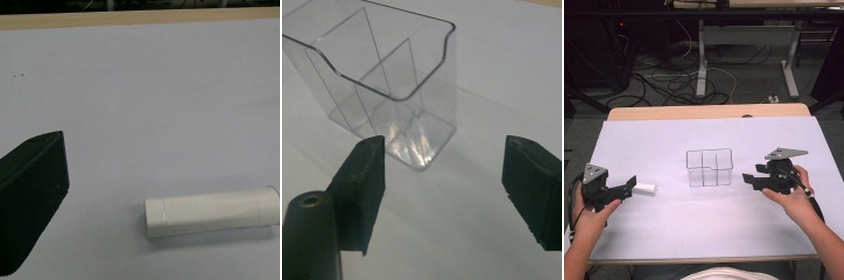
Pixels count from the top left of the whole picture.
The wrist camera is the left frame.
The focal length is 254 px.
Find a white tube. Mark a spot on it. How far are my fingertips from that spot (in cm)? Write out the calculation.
Where the fingertips would meet: at (188, 144), depth ~ 11.2 cm
White tube: at (214, 210), depth ~ 15.8 cm
Ahead = object depth - fingertip depth = 15.8 - 11.2 = 4.6 cm
Right of the fingertips ~ 2.0 cm
Down from the fingertips ~ 4.2 cm
Straight-line distance = sqrt(ahead**2 + right**2 + down**2) = sqrt(4.6**2 + 2.0**2 + 4.2**2) = 6.5 cm
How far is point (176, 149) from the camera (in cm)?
21.7
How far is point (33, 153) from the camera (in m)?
0.076
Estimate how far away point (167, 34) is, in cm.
35.1
